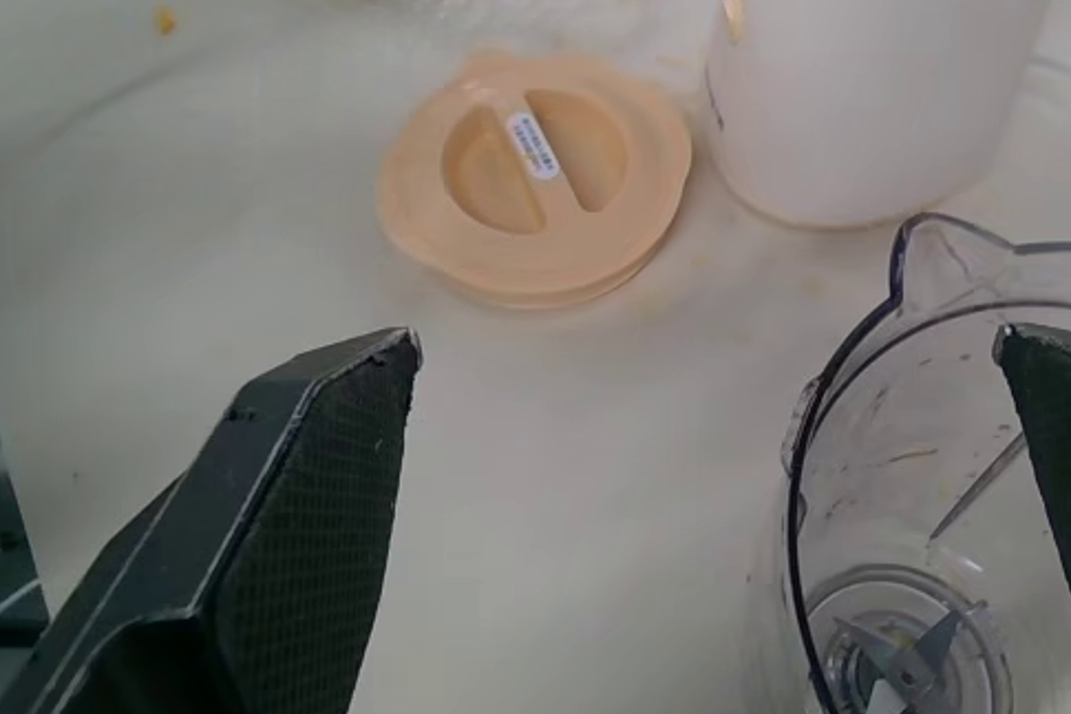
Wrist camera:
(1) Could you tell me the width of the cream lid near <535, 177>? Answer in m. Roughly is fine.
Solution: 0.12
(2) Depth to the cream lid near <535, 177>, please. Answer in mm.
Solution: 358
